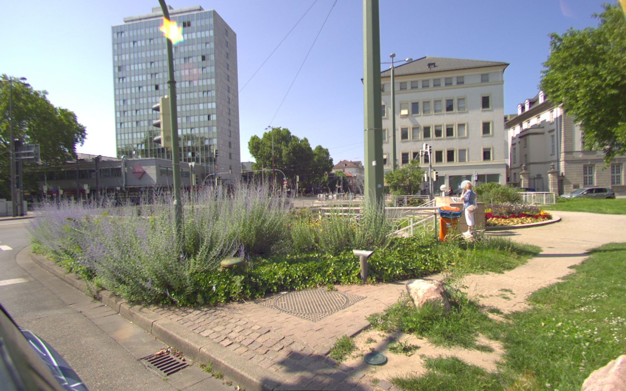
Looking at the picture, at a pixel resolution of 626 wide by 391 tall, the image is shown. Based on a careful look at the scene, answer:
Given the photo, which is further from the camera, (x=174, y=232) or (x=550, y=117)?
(x=550, y=117)

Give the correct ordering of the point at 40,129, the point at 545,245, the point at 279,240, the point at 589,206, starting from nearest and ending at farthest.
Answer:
the point at 279,240, the point at 545,245, the point at 589,206, the point at 40,129

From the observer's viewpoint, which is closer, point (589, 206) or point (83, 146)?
point (589, 206)

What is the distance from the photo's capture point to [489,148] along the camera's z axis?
154ft

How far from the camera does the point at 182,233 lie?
5.08 meters

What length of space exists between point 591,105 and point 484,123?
2815 centimetres

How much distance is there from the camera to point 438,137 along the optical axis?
48.7 m

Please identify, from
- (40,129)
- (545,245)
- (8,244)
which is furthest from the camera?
(40,129)

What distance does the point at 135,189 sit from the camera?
205ft

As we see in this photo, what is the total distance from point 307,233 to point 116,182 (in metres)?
61.9

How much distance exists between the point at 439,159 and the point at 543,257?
52.3 m

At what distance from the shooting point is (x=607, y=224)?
37.4 feet

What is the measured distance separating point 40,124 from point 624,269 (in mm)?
70166

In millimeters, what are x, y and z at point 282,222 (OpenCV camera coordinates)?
(-511, 547, 6579)

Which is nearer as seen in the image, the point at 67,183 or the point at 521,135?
the point at 521,135

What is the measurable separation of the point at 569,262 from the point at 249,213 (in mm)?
5862

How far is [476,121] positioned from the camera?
47.3 meters

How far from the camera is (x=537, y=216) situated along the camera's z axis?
43.0ft

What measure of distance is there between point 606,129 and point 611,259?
2487 centimetres

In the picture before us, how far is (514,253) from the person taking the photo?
21.3 ft

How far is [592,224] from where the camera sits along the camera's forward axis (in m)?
11.4

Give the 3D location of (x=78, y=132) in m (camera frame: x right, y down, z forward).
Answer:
(-45.18, -11.74, 63.89)

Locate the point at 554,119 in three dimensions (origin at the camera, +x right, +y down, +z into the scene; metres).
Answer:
(35.83, -10.63, 47.42)
